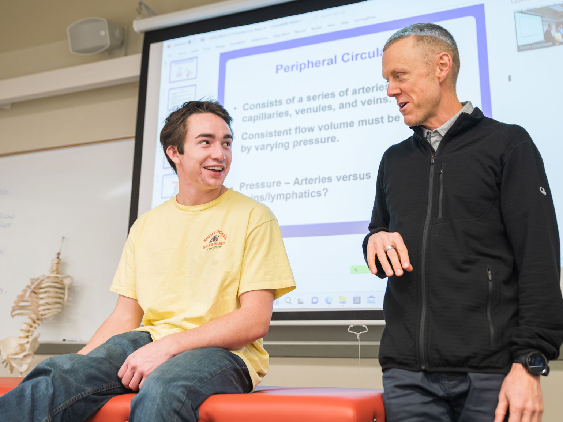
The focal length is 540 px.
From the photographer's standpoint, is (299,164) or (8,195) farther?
(8,195)

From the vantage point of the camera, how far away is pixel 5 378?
180cm

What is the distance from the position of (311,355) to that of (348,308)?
0.99ft

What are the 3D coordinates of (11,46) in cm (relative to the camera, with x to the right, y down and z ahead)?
(-180, -109, 359)

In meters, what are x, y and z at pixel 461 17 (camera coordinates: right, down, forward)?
(0.77, -0.83, 2.36)

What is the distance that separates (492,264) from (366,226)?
113cm

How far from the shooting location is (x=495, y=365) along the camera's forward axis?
110cm

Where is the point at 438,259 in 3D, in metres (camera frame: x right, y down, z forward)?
(0.34, 0.11, 1.20)

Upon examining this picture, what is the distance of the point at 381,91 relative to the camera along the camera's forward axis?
2.41 m

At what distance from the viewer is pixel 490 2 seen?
7.65 feet

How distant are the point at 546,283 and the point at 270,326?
153cm

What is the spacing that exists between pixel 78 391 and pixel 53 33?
2.94 metres

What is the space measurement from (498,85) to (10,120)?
9.54 ft

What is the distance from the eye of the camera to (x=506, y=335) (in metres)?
1.11

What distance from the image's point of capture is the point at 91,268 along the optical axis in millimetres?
3016

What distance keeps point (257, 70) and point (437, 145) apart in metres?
1.54

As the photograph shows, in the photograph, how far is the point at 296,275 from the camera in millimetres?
2379

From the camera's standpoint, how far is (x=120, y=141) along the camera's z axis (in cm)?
314

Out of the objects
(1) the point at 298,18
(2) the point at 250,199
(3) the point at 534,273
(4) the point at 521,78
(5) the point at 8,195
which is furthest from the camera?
(5) the point at 8,195

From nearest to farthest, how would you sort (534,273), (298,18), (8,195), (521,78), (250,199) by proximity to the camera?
(534,273), (250,199), (521,78), (298,18), (8,195)

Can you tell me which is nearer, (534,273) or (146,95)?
(534,273)

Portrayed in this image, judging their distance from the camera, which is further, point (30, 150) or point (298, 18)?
point (30, 150)

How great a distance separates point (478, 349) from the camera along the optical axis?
1.11 meters
